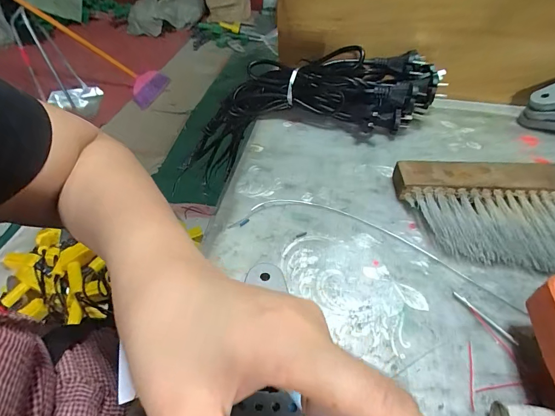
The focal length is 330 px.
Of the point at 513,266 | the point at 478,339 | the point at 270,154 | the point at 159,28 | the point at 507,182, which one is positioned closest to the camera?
the point at 478,339

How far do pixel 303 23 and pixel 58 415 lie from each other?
0.493 metres

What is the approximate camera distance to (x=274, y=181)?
0.356 m

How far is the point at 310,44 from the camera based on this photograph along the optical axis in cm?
45.1

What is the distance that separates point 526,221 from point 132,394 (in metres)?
0.350

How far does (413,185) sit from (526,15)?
0.239 metres

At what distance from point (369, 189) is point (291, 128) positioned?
0.439ft

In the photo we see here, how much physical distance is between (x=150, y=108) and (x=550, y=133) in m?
1.850

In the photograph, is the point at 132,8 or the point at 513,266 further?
the point at 132,8

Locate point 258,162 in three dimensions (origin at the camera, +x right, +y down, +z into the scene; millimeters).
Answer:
(-22, -52, 376)

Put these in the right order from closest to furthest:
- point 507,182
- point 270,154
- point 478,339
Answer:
point 478,339 → point 507,182 → point 270,154

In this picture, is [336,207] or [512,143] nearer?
[336,207]

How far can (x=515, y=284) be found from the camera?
273 millimetres

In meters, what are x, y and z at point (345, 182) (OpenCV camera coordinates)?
(0.073, -0.028, 0.352)

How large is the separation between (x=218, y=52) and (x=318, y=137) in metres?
1.893

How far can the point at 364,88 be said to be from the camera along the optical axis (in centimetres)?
38.5

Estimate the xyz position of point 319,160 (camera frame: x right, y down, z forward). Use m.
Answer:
(0.049, -0.056, 0.381)

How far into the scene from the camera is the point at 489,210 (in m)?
0.305

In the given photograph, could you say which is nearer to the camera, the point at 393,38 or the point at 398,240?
the point at 398,240

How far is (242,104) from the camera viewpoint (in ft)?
1.420

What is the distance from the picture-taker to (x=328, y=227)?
1.029ft

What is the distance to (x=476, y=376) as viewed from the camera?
8.94 inches

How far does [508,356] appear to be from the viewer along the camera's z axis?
235 millimetres
